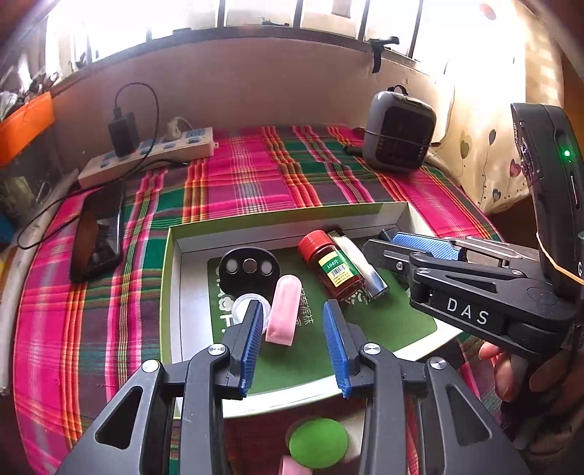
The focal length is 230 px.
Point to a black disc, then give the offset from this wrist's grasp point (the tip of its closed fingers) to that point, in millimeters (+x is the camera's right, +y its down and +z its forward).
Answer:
(250, 270), offset (-29, -19, 30)

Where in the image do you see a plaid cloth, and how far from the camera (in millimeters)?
(255, 175), 285 millimeters

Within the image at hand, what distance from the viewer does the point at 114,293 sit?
158 mm

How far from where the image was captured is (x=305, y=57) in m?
0.316

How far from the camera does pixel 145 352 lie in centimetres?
13.3

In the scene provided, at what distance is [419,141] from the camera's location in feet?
0.948

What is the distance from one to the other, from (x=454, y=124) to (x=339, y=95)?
12.69 inches

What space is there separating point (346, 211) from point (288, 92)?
1.056 ft

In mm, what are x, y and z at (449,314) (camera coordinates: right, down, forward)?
(67, 28, 75)

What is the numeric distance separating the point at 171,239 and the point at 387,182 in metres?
0.298

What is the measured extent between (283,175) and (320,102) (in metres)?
0.245

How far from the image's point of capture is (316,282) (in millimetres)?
186

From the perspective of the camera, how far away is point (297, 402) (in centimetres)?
9.8

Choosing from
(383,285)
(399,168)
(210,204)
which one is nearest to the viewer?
(383,285)

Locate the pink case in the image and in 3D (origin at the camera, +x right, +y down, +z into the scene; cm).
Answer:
[283,309], at (-0.5, 4.0, 14.4)

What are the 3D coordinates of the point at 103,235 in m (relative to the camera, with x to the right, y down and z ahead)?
(-0.210, -0.015, 0.186)

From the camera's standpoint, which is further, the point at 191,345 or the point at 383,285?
the point at 383,285

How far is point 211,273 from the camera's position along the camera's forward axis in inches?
7.18

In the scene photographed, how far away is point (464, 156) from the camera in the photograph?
0.428m
